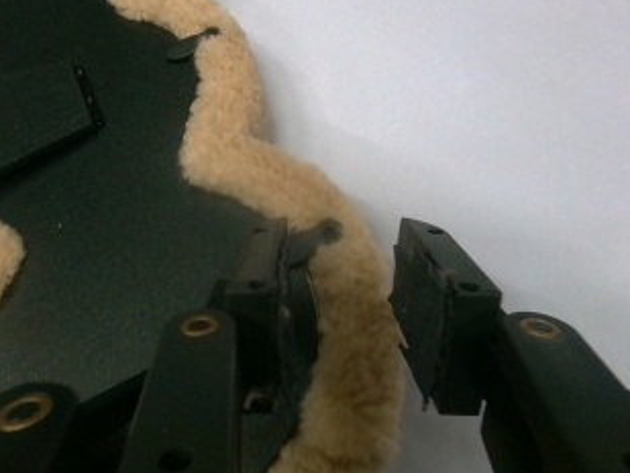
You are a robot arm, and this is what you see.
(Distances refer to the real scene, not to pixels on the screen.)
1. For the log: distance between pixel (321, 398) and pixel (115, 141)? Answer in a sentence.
They're about 12.1 cm apart.
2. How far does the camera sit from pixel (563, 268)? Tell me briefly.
About 14.5 cm from the camera.
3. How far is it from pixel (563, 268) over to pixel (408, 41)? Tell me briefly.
Approximately 11.0 cm.
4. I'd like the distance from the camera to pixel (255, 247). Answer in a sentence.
Its depth is about 9.0 cm.
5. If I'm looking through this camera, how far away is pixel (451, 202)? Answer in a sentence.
It's 15.7 cm away.
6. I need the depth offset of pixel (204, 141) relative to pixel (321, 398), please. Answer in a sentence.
It's 5.2 cm farther away.
